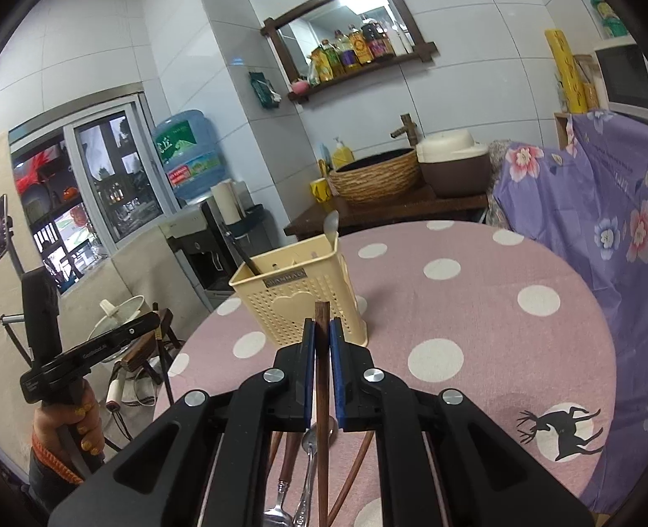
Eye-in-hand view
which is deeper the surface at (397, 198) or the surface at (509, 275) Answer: the surface at (397, 198)
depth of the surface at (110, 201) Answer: about 878 millimetres
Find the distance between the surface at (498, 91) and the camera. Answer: about 734 millimetres
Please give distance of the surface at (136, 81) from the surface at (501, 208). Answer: about 1755 millimetres
